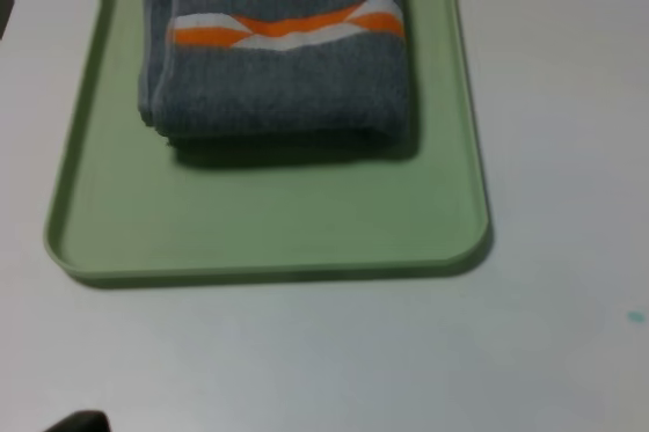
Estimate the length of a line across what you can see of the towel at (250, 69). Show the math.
Actual span ≈ 17.4 cm
Edges: (141, 69), (408, 69)
Apparent span = 408 - 141 = 267 px
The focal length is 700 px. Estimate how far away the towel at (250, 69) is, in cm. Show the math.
Distance from the camera = focal length · actual span / apparent span = 700 · 17.4 / 267 = 45.6 cm
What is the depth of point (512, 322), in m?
0.40
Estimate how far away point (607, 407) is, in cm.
37.2
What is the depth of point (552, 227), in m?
0.43
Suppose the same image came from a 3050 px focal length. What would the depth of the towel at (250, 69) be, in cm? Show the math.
Distance from the camera = focal length · actual span / apparent span = 3050 · 17.4 / 267 = 198.8 cm
